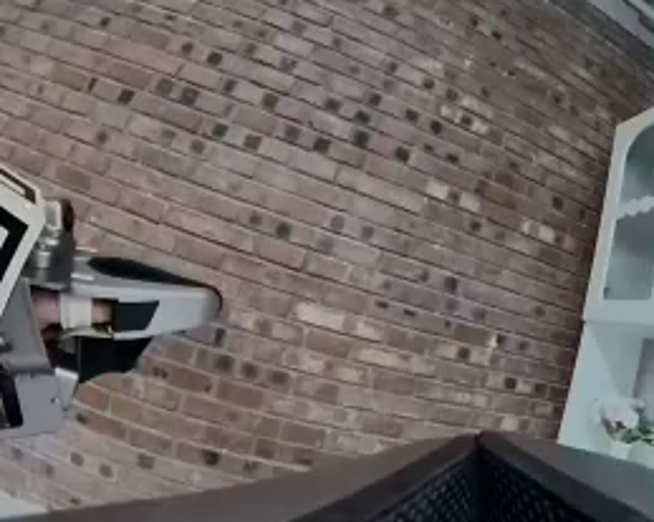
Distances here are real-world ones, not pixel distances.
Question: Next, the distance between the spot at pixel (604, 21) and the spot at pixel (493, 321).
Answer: 1306 mm or so.

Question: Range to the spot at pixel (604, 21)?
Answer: It's roughly 1075 mm from the lens.

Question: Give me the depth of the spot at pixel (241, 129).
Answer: The camera is 981 mm from the spot at pixel (241, 129).

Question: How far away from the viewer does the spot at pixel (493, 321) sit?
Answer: Depth: 989 mm.

